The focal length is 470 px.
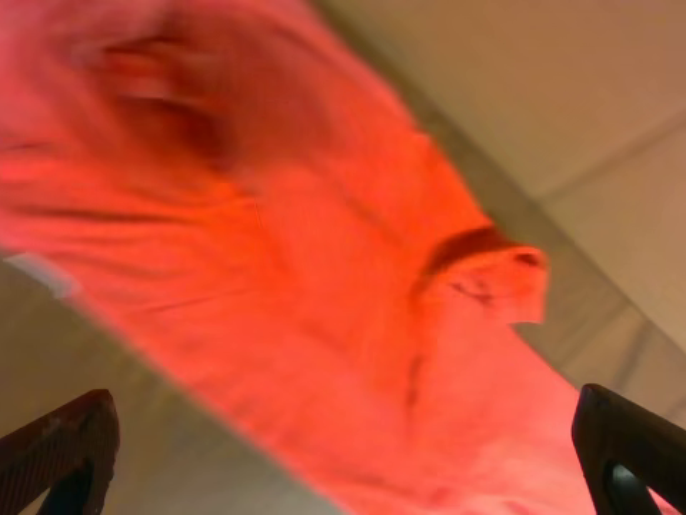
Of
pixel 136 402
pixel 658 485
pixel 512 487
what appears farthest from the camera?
pixel 512 487

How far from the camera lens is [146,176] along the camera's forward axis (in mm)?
293

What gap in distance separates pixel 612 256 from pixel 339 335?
0.20 meters

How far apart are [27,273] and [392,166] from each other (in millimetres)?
240

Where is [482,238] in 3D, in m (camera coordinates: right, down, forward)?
(0.095, -0.013, 0.318)

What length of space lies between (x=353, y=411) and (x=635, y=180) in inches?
8.89

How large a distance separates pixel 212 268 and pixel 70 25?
0.626 feet

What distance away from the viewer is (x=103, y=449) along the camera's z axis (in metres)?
0.09

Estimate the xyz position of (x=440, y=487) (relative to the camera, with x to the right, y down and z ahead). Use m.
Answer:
(0.063, 0.147, 0.296)

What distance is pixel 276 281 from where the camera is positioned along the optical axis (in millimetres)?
300

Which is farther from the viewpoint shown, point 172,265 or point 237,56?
point 237,56

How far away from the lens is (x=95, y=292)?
28.2cm

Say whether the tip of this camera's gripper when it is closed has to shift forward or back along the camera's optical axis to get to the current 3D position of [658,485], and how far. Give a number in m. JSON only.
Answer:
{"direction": "back", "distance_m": 0.023}

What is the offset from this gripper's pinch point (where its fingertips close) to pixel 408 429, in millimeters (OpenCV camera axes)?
(42, 77, 204)

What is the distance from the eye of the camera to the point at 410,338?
12.12 inches

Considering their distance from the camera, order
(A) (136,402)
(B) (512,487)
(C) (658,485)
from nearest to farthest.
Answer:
1. (C) (658,485)
2. (A) (136,402)
3. (B) (512,487)

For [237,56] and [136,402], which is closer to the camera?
[136,402]

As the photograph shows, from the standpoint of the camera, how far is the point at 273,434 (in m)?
0.28

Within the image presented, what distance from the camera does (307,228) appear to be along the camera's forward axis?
0.31m

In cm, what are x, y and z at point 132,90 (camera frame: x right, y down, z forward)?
(-13.5, -10.6, 29.4)

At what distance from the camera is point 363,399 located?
0.977ft

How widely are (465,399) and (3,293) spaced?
0.967 feet

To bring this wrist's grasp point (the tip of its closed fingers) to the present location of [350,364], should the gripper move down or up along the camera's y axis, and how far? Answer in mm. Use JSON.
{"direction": "down", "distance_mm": 34}

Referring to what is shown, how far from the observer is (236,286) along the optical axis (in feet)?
0.97

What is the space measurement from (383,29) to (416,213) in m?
0.14

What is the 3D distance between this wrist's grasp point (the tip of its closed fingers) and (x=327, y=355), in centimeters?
20.6

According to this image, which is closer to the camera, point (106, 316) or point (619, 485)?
point (619, 485)
